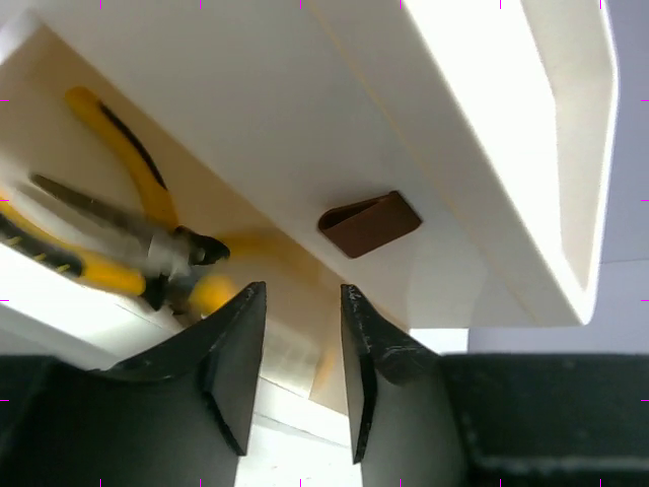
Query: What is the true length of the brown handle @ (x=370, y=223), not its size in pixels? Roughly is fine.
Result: around 33 mm
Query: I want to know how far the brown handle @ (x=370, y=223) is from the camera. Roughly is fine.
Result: around 149 mm
